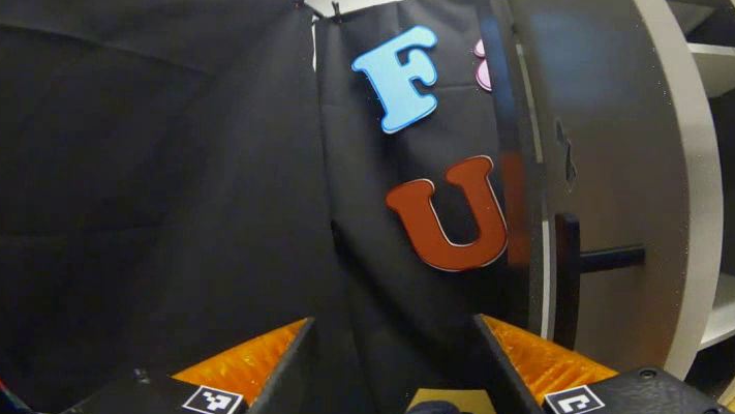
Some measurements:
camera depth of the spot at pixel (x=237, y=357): 10.6cm
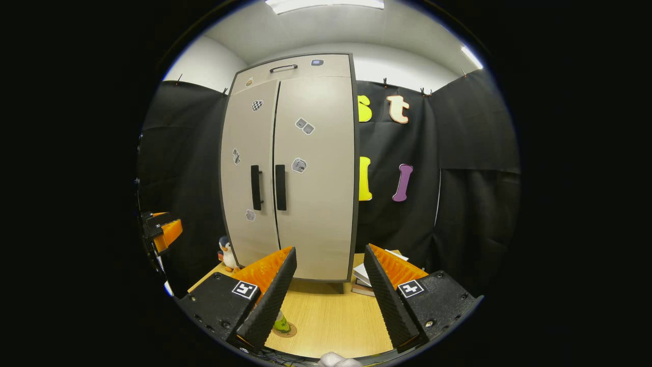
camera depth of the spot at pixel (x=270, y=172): 43.4cm
